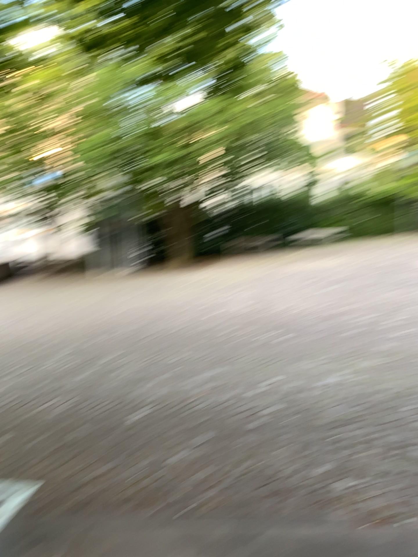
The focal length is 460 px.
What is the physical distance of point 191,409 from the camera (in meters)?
4.32

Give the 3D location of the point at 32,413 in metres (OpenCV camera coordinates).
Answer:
(-1.79, 1.38, 4.69)

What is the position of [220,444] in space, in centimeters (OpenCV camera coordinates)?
(8, 129, 358)

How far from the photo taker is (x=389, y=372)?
4.67 m

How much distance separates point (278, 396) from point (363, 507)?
70.8 inches

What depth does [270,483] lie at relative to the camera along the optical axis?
2969mm

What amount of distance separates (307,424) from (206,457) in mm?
899

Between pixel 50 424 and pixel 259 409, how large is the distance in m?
1.95

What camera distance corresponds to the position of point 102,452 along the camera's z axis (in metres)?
3.62

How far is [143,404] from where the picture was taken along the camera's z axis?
180 inches

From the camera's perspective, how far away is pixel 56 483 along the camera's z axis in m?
3.18

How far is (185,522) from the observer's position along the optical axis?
2.56 meters

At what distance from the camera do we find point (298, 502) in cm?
272

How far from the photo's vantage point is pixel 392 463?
3.10m

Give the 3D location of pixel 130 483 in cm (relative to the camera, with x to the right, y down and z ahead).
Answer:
(-53, 138, 311)
